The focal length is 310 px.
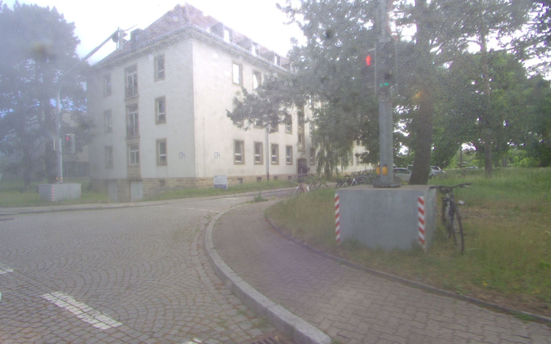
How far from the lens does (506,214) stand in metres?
7.71

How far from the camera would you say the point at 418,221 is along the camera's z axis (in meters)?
4.58

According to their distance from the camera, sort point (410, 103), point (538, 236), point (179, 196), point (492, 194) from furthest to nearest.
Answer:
1. point (410, 103)
2. point (179, 196)
3. point (492, 194)
4. point (538, 236)

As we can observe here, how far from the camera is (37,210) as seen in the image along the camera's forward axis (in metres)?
14.0

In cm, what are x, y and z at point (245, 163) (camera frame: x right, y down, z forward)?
(-284, -75, 2896)

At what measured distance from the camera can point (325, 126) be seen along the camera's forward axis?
2762cm

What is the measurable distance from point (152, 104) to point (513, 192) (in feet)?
84.7

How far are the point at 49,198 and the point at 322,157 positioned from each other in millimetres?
29150

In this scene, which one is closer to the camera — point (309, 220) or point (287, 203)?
point (309, 220)

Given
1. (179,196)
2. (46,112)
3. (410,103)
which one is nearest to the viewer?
(179,196)

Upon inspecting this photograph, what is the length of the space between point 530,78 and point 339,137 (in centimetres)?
2065

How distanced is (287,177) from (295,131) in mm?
5501

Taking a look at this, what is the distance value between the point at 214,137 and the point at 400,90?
21.7 meters

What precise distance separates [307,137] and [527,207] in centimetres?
3123

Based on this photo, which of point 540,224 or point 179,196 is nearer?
point 540,224

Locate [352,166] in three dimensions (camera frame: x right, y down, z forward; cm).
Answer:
(1336, -84, 5332)

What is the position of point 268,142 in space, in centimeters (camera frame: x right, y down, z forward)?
(-74, -294, 3208)

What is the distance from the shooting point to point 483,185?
45.8ft

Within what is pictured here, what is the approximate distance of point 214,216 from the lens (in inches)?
430

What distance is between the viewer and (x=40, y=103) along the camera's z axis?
28770mm

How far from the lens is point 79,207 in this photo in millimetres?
14476

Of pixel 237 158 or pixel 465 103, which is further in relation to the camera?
pixel 237 158

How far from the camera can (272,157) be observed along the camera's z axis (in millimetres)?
32727
